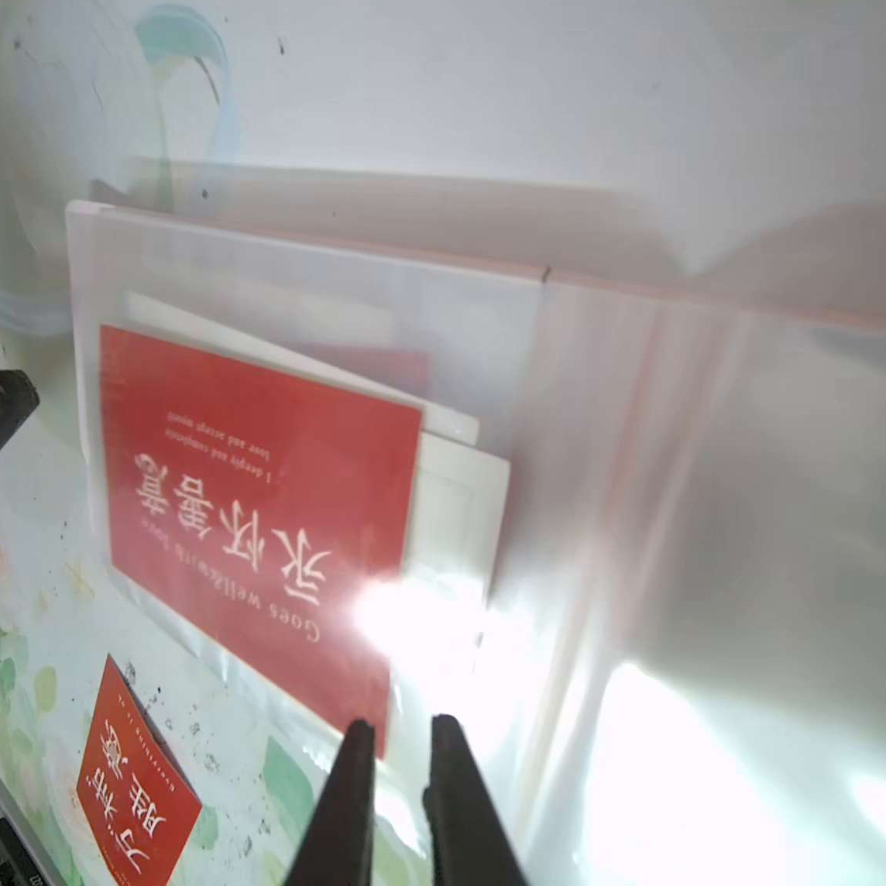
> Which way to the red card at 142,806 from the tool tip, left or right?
Left, I think.
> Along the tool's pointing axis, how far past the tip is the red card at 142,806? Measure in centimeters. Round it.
About 11 centimeters along the axis.
